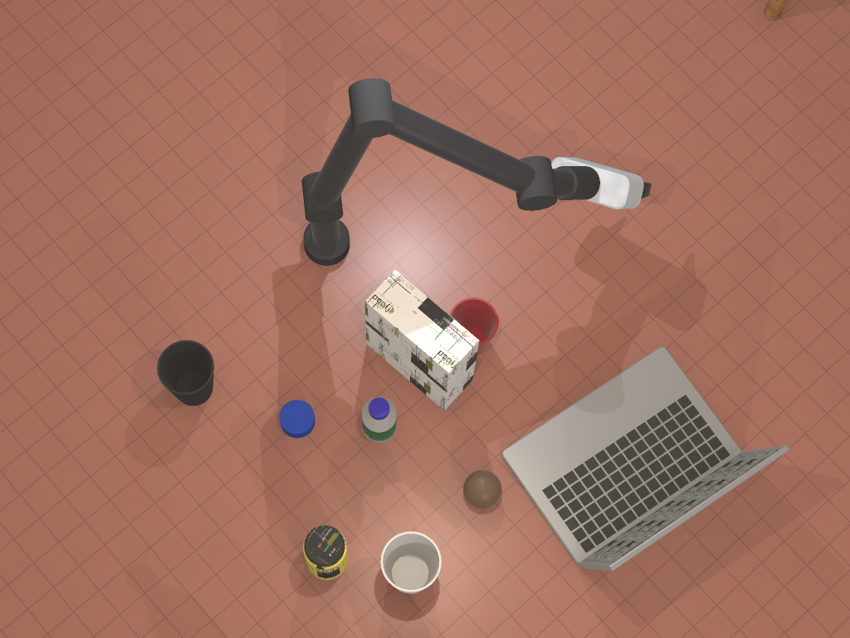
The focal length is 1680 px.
| the ball at [482, 489] distance from viewpoint (m) | 2.42 |
| depth reading for the cylinder at [297, 419] (m) | 2.47 |
| additional distance the point at [295, 35] beyond the point at [434, 360] (m) | 0.38 |
| the cup at [411, 561] depth (from camera) (m) | 2.43 |
| the point at [316, 559] camera distance (m) | 2.32 |
| distance from camera to the point at [241, 539] (m) | 2.44 |
| the point at [614, 439] z distance from camera (m) | 2.49 |
